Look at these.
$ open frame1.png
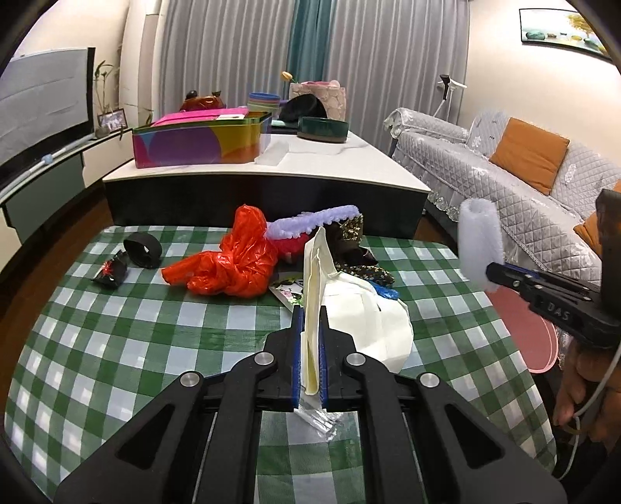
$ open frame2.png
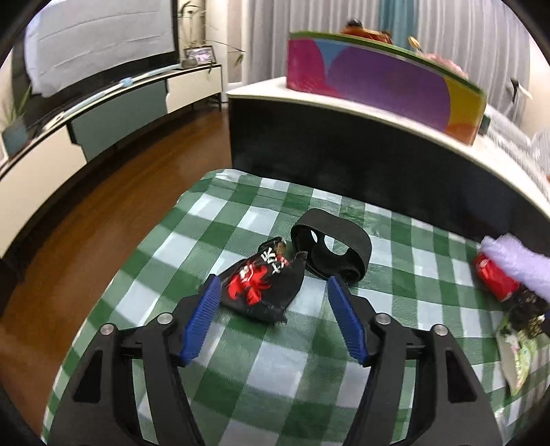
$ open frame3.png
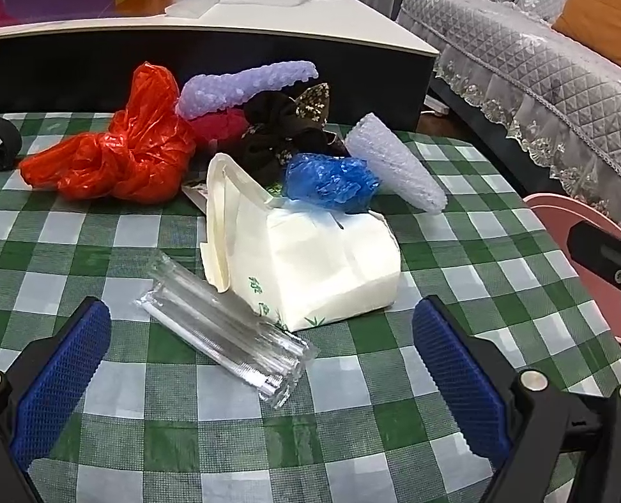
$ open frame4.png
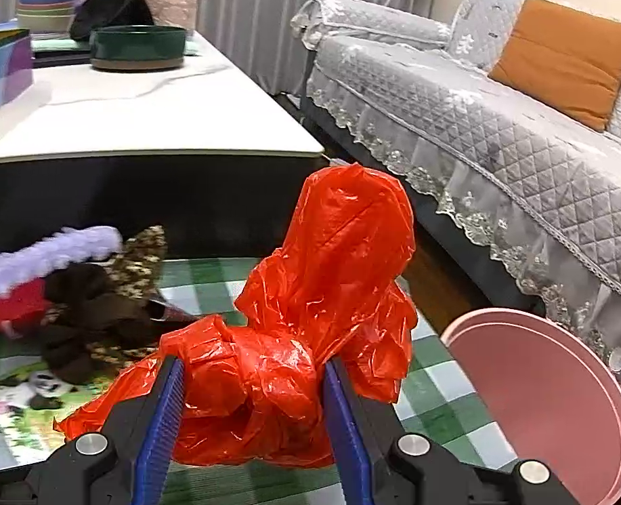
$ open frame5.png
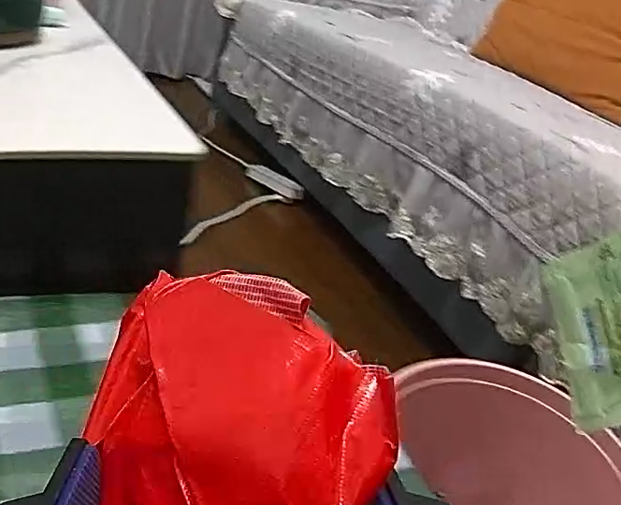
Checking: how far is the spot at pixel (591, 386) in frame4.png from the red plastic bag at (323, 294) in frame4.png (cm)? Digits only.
43
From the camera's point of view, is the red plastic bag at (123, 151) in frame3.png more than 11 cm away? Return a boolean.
true
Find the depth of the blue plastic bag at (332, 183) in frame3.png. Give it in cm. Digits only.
24
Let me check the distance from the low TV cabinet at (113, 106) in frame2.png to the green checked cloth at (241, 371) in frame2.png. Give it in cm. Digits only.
107
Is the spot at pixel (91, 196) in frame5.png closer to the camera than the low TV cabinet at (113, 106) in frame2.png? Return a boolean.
true
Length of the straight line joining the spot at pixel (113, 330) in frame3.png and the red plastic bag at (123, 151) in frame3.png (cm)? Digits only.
12
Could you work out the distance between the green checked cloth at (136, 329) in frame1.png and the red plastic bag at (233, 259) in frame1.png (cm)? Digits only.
14
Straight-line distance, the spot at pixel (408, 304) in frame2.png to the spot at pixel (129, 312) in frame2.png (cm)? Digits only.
22
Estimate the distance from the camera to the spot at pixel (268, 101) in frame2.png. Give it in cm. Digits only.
18
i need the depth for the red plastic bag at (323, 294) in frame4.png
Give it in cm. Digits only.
12
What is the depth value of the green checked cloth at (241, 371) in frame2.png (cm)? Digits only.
11
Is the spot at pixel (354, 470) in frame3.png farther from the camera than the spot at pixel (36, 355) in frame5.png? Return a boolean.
false
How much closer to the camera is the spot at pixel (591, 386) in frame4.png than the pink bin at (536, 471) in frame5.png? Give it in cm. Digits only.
8
